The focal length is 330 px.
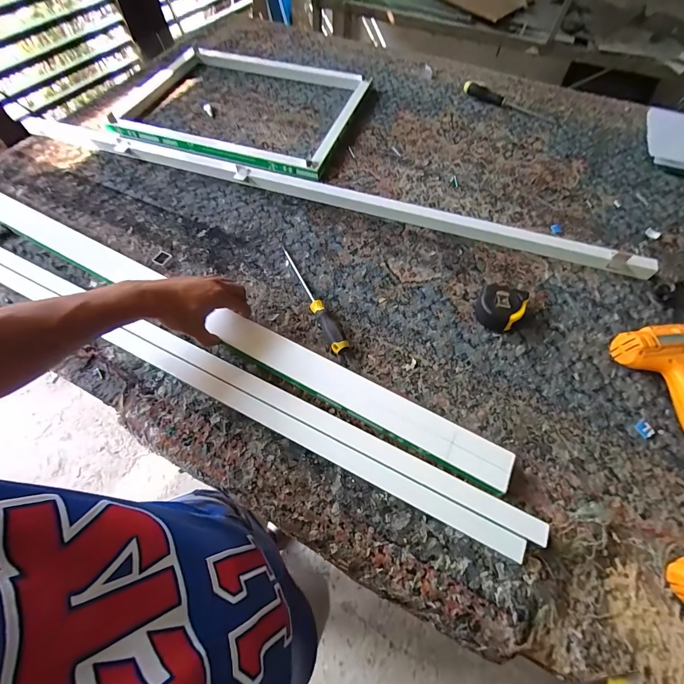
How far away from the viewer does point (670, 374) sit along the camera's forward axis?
45.9cm

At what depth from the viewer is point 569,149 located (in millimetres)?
763

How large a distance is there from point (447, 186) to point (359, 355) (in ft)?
1.472

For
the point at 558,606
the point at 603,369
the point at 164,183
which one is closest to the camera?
the point at 558,606

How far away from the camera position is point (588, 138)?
0.781 meters

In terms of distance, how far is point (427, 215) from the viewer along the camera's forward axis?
2.093ft

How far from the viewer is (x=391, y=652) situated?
102.8 centimetres

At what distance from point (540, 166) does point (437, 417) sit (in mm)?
656

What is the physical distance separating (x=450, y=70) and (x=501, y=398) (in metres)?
0.983

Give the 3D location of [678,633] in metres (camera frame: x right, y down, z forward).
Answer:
(0.368, 0.319, 0.358)

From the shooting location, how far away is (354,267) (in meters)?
0.593

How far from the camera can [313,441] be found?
0.425 metres

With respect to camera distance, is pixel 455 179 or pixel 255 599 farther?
pixel 455 179

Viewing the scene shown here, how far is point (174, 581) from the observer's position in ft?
0.869

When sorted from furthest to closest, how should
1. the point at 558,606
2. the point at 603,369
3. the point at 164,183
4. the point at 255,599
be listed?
the point at 164,183 → the point at 603,369 → the point at 558,606 → the point at 255,599

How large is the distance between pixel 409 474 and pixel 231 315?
0.334 metres

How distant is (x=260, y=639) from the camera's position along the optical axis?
0.988 feet

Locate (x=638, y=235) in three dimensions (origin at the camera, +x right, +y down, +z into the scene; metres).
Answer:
(0.572, -0.206, 0.631)

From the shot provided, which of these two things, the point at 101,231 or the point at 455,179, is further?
the point at 455,179

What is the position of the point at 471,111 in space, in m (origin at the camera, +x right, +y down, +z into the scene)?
(0.337, -0.600, 0.852)

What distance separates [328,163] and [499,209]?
0.373m

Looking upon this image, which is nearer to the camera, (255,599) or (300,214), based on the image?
(255,599)

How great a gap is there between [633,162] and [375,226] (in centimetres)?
62.3
